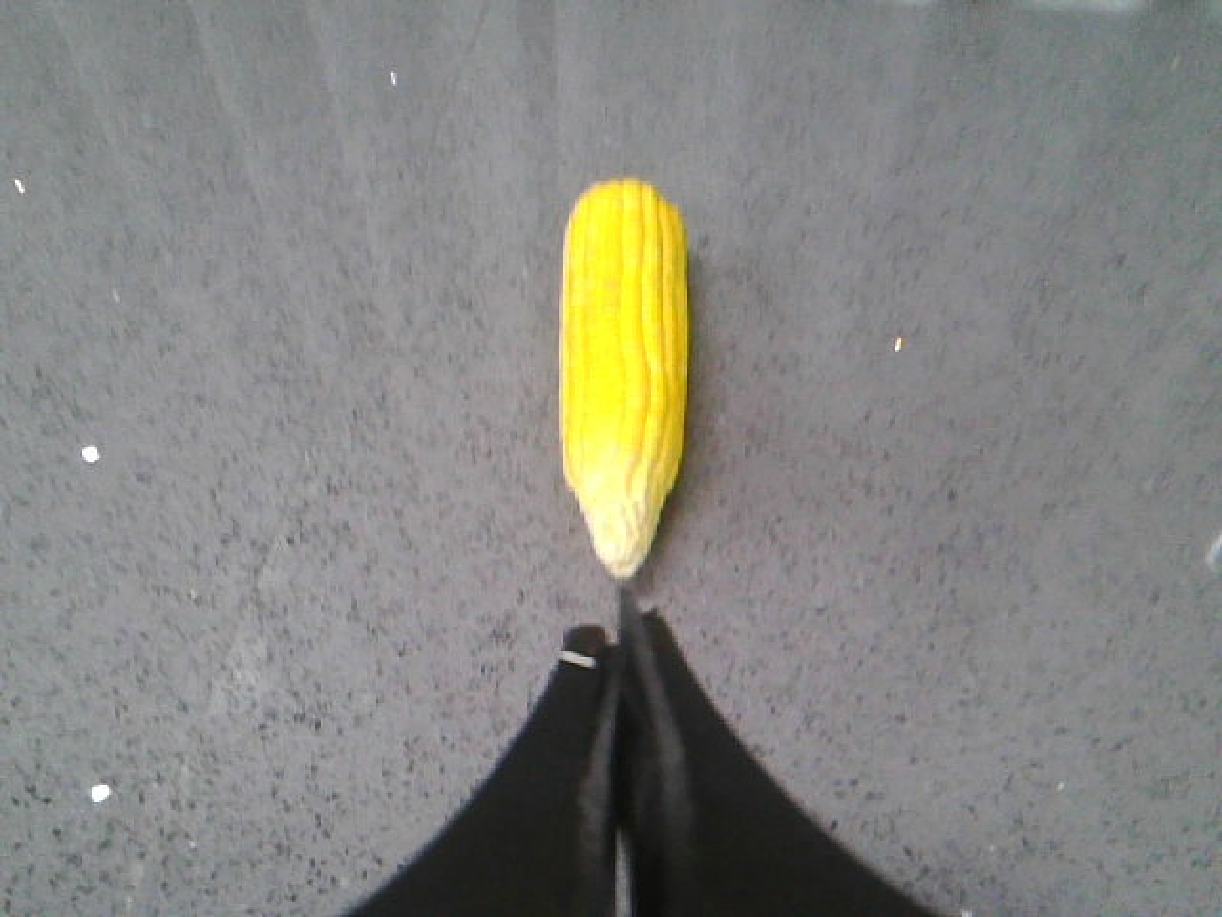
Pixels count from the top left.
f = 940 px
Determine the physical width of the corn @ 625,243. Approximately 4.4 cm.
please estimate depth for the corn @ 625,243 Maybe 36.2 cm.
